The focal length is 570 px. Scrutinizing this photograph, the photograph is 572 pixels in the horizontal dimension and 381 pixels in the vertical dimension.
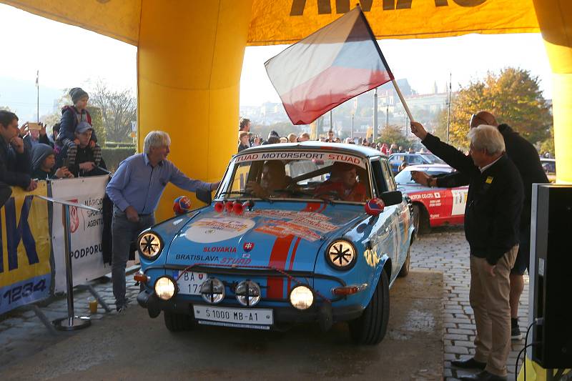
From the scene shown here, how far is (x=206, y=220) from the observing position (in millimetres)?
5133

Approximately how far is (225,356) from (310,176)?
2.20 meters

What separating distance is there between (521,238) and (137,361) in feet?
11.8

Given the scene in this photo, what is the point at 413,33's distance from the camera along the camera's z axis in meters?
9.92

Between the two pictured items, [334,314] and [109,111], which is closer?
[334,314]

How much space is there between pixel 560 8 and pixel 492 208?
5.59m

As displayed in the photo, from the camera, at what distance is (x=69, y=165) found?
727 centimetres

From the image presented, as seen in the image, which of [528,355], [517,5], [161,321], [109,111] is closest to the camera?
[528,355]

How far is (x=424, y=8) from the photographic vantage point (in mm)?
9688

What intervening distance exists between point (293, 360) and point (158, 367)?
1033mm

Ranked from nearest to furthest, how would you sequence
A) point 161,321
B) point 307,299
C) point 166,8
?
point 307,299, point 161,321, point 166,8

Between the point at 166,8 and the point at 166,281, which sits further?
the point at 166,8

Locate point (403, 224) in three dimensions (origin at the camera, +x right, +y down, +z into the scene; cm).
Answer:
(131, 37, 639)

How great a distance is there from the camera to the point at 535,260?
2.74m

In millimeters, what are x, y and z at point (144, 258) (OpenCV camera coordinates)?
(-1155, 556, 4691)

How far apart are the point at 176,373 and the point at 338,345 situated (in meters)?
1.37

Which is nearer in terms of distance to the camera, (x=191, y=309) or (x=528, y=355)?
(x=528, y=355)

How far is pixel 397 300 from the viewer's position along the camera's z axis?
6.28 metres

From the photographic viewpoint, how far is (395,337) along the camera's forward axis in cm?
499

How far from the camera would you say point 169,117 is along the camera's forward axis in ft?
27.1

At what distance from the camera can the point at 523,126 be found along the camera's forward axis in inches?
2363

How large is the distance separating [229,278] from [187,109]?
450 centimetres

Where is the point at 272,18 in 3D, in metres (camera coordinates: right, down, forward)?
(-0.25, -3.05, 10.15)
